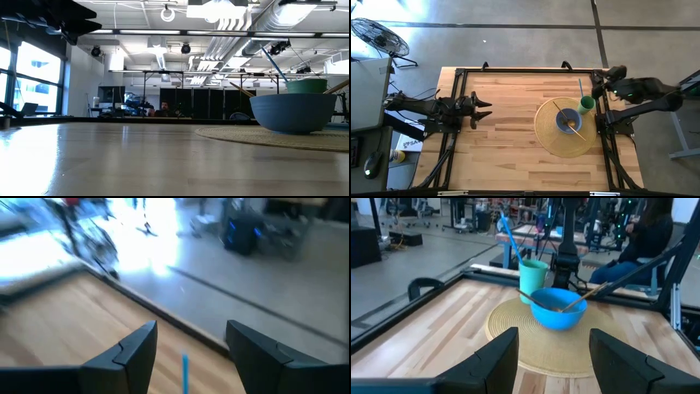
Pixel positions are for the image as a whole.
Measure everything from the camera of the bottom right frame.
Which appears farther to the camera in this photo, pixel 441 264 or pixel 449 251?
pixel 449 251

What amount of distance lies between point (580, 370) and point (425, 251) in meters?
5.028

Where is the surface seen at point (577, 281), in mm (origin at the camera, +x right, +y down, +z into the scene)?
(244, -67, 958)

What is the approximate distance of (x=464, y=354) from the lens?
1.525 ft

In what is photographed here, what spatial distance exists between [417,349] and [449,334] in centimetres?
8.0

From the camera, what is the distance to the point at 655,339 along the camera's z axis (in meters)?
0.588

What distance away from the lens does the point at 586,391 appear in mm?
395

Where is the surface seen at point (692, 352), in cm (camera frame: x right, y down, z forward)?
(47.0, 15.8, 54.4)

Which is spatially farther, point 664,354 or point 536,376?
point 664,354

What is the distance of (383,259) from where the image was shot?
13.046 ft

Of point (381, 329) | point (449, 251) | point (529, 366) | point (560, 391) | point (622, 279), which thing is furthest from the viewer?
point (449, 251)

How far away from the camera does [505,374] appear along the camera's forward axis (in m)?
0.075

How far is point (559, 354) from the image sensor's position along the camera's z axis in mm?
485

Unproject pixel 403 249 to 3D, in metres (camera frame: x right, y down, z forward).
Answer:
(-2.638, -1.004, 4.691)

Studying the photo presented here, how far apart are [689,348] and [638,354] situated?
25.97 inches

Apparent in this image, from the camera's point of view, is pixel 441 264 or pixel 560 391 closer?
pixel 560 391

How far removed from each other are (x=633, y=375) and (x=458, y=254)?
16.131 ft

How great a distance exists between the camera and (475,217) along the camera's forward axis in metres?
5.868

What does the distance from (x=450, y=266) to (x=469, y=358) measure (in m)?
4.123

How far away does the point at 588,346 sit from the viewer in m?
0.521

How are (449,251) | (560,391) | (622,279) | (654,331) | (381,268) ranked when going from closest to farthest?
(560,391) → (654,331) → (622,279) → (381,268) → (449,251)

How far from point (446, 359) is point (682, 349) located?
62.2 centimetres

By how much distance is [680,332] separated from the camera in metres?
0.633
